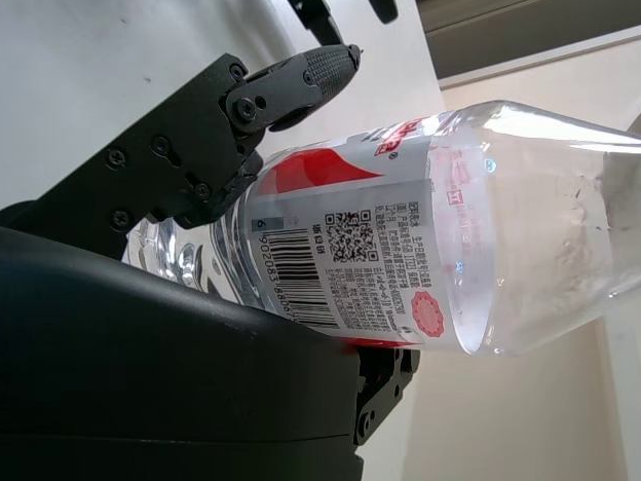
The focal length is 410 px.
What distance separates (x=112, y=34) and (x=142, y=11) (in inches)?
1.03

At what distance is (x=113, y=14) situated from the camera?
8.52 inches

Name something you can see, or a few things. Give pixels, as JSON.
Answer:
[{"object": "bottle", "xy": [406, 254]}]

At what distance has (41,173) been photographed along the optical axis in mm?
191

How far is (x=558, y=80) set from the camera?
77.3 cm

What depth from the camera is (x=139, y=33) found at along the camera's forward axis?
0.755 feet

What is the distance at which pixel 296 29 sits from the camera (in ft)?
1.18

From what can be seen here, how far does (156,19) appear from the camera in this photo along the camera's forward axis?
0.785 feet

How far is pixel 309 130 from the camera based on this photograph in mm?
374

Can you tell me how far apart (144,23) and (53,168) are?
0.10 m

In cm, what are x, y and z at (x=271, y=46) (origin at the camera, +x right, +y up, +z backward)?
(-4.0, 15.8, -33.0)

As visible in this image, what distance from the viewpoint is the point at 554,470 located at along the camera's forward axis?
53.5 cm

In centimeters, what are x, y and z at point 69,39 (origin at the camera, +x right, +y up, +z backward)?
(-12.2, 9.8, -19.9)

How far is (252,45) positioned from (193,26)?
0.188ft
